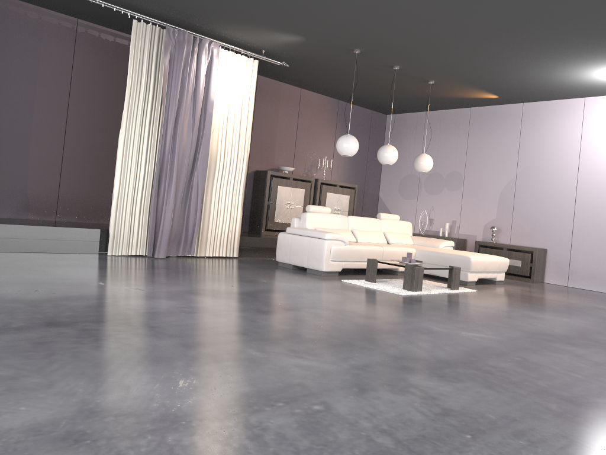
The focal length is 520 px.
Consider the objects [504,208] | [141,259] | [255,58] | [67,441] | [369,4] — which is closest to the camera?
[67,441]

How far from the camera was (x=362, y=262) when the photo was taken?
681 centimetres

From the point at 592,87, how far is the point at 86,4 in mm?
7071

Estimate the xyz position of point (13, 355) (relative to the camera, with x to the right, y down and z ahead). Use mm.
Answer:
(-1279, 679, 2319)

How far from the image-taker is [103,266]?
5329 mm

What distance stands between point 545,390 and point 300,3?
14.9ft

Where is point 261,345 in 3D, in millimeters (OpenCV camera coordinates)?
(-232, 796, 2911)

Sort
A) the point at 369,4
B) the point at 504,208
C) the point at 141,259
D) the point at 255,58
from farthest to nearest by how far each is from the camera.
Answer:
the point at 504,208 → the point at 255,58 → the point at 141,259 → the point at 369,4

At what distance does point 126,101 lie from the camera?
6282mm

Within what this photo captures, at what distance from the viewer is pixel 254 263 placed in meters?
7.03

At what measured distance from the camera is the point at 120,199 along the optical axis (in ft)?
20.7

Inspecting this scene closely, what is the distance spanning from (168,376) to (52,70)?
19.1 ft

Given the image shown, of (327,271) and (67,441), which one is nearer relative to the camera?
(67,441)

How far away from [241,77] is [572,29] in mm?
4141

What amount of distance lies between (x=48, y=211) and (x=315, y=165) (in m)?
4.79

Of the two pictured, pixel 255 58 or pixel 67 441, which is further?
pixel 255 58

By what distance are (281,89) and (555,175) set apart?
4.83 meters

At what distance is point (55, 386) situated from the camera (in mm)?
2005

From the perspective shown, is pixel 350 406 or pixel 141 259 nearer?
pixel 350 406

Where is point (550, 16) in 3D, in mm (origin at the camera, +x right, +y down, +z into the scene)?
(2536, -1894, 5380)

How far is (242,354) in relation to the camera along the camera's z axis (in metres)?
2.69

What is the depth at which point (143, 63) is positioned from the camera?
6410 millimetres

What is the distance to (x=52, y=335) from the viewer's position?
269 cm
